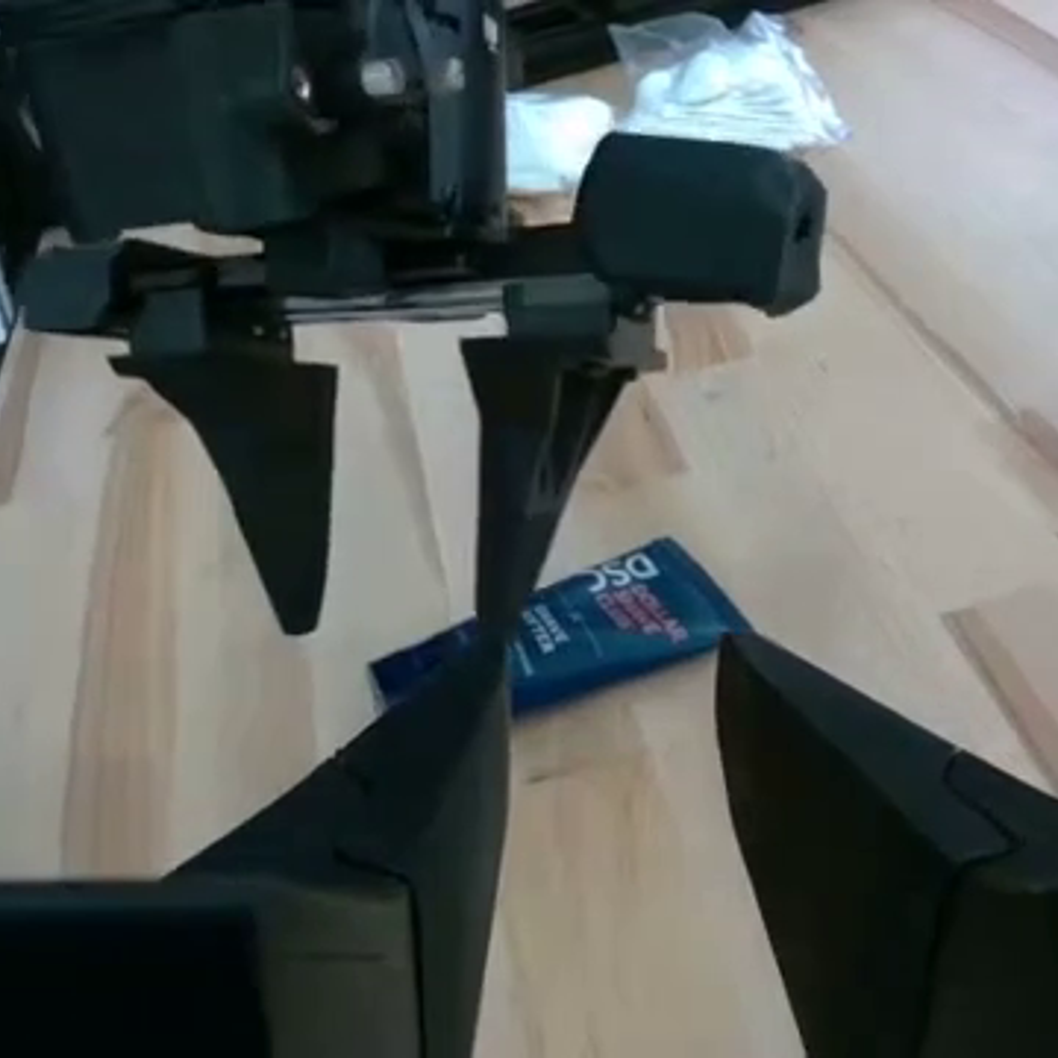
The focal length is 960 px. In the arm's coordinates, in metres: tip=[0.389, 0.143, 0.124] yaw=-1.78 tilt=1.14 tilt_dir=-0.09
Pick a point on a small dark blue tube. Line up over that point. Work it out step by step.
Small dark blue tube: at (562, 630)
Where the gripper would land: (750, 1035)
Offset right in the image ~ -0.034 m
Offset up in the image ~ 0.099 m
Image right, in the arm's axes = (cos(yaw), sin(yaw)) = (cos(-1.78), sin(-1.78)) = (-0.208, -0.978)
Image up, in the arm's axes = (-sin(yaw), cos(yaw)) = (0.978, -0.208)
Move = offset right * image right + offset up * image up = -0.034 * (-0.208, -0.978) + 0.099 * (0.978, -0.208) = (0.104, 0.013) m
Goal = tip + move = (0.389, 0.143) + (0.104, 0.013) = (0.493, 0.156) m
Length of the move = sqrt(0.104**2 + 0.013**2) = 0.105 m
Lined up already (within 0.02 m)? 0.105 >= 0.02, so no
